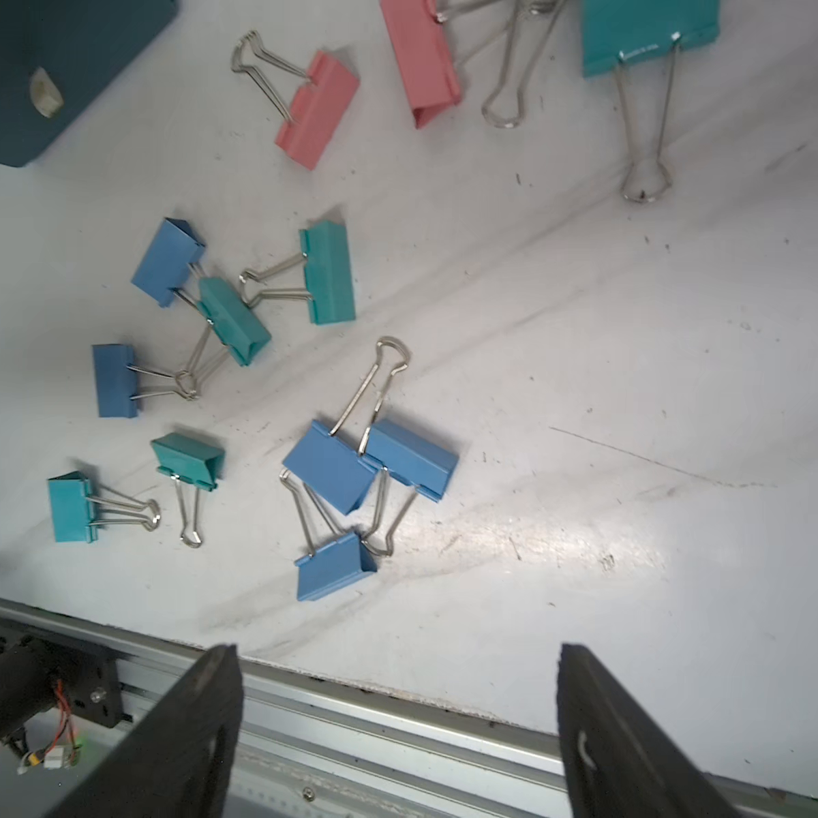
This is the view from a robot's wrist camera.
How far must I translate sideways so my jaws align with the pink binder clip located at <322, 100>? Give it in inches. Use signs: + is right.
-1.7

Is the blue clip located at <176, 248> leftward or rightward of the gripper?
left

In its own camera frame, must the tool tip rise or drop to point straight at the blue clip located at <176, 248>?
up

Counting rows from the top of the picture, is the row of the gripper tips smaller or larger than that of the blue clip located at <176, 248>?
larger

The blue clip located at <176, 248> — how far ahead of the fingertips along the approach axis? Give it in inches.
9.5

